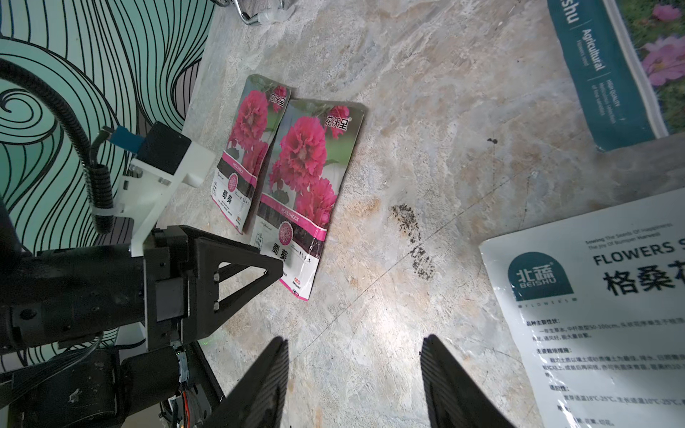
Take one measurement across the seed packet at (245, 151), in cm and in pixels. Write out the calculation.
True size ≈ 17.3 cm
Endpoints: (224, 214), (271, 80)
Apparent size = √((271 − 224)² + (214 − 80)²) = 142 px
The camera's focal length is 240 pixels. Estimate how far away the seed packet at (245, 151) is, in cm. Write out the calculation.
Distance from the camera = focal length × true size / apparent size = 240 × 17.3 / 142 = 29.2 cm
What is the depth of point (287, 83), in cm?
28.3
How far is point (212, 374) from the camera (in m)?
0.312
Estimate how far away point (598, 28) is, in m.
0.131
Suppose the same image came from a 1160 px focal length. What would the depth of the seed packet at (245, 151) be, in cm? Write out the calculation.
Distance from the camera = focal length × true size / apparent size = 1160 × 17.3 / 142 = 141.3 cm
